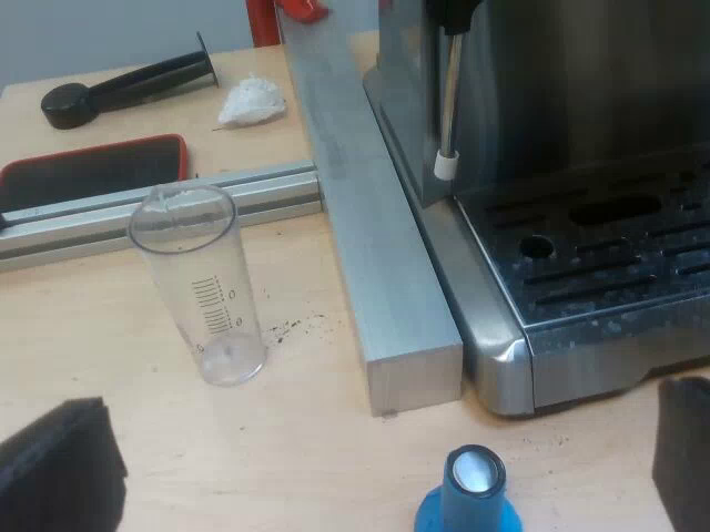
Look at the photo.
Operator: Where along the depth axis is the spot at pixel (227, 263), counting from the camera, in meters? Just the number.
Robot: 0.336
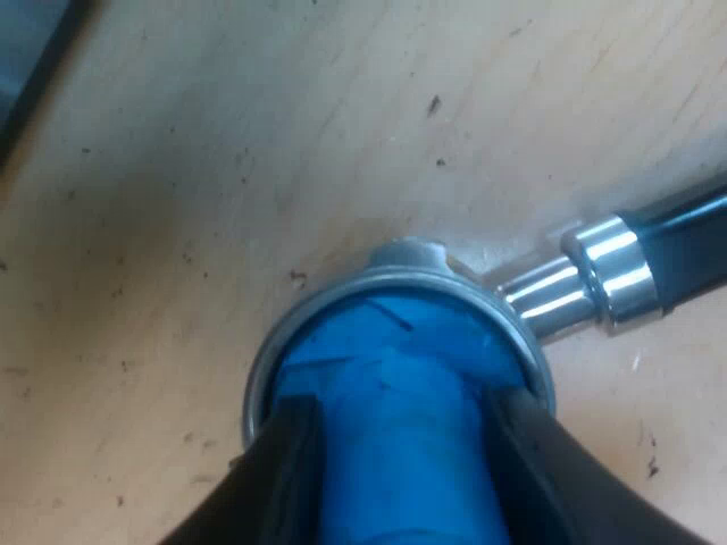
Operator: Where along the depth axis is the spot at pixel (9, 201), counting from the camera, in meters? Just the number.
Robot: 0.153
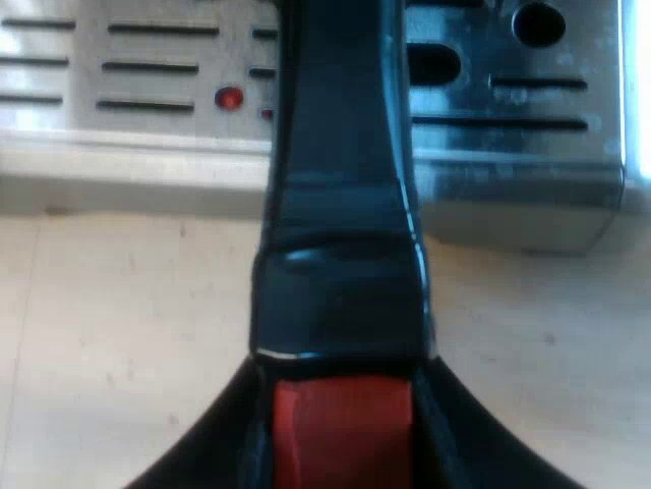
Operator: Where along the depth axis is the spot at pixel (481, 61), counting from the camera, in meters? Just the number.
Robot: 0.226
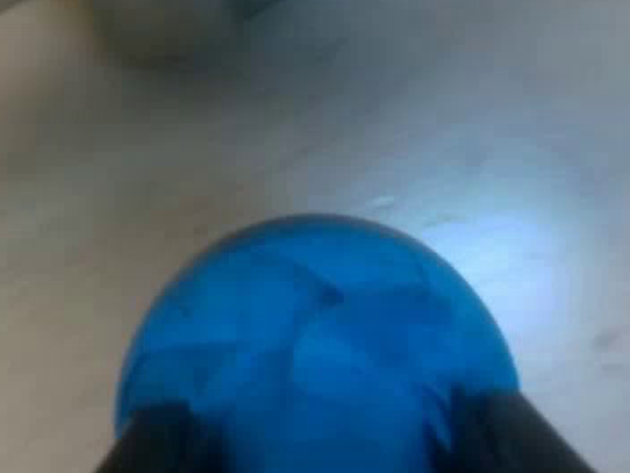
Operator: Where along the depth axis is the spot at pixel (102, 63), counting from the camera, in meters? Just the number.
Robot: 0.211
